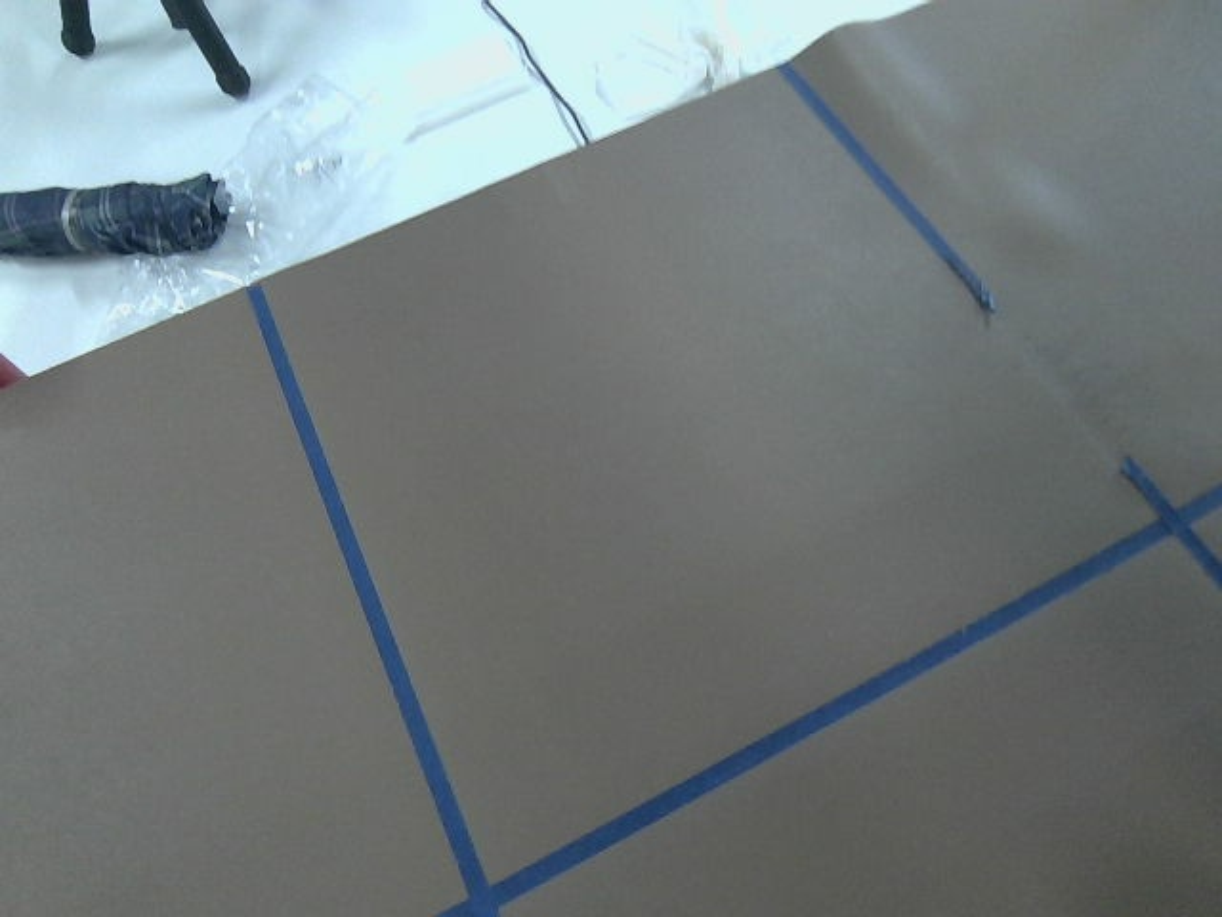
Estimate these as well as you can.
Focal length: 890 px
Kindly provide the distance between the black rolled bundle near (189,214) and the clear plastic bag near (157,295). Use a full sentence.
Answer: The clear plastic bag near (157,295) lies at a distance from the black rolled bundle near (189,214) of about 92 millimeters.
